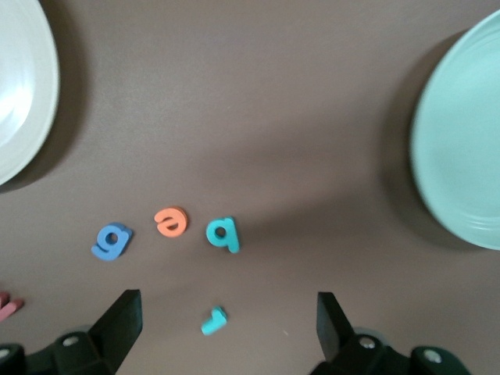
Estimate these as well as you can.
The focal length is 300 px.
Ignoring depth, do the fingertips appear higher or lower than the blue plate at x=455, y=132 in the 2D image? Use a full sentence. The fingertips are lower in the 2D image.
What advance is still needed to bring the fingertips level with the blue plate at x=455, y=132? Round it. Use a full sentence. Ignoring sideways offset, the blue plate at x=455, y=132 is ahead of the fingertips along the gripper's axis by 10 cm.
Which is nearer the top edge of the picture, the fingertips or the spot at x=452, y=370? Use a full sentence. The fingertips are nearer the top of the picture than the spot at x=452, y=370.
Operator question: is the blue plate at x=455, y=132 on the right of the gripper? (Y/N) Y
